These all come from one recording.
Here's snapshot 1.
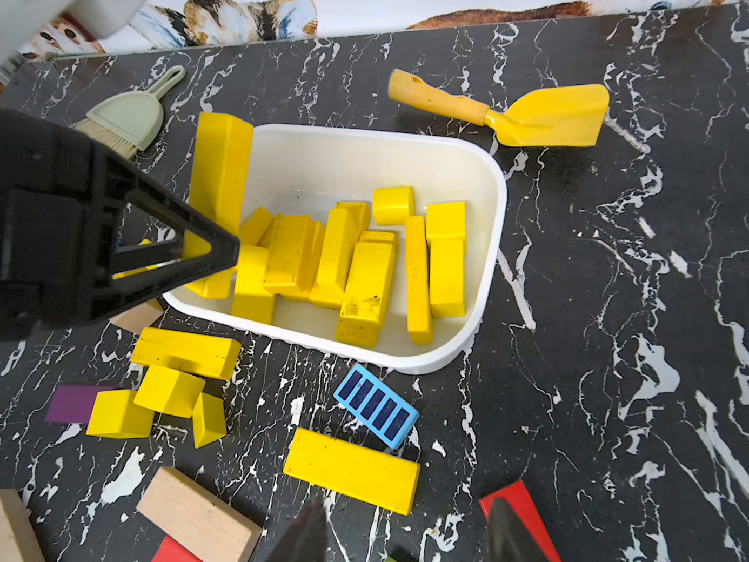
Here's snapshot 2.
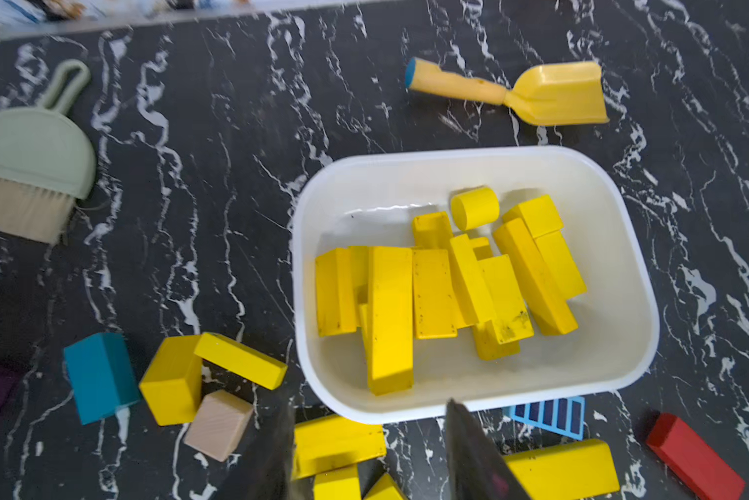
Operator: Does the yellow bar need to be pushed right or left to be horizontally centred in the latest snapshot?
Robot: Left
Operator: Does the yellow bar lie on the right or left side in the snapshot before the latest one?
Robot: Left
